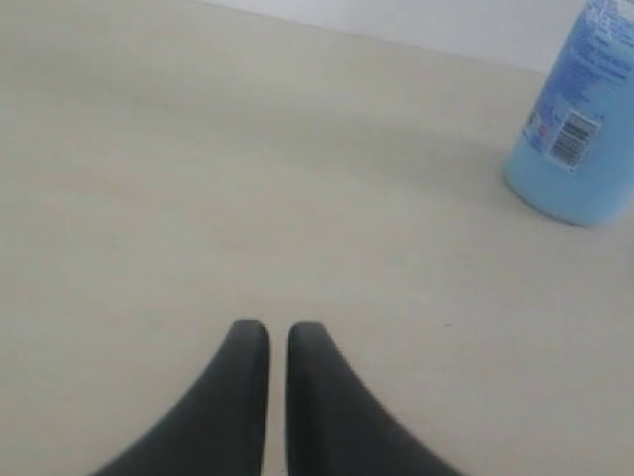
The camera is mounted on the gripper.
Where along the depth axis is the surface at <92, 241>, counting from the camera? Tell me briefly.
Somewhere near 37.5 cm.
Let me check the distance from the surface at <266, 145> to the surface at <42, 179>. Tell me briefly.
Close to 15.3 cm.
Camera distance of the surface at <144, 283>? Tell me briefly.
The depth is 36.0 cm.
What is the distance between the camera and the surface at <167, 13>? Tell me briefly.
I'd estimate 62.2 cm.
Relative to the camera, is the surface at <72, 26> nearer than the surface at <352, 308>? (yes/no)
no
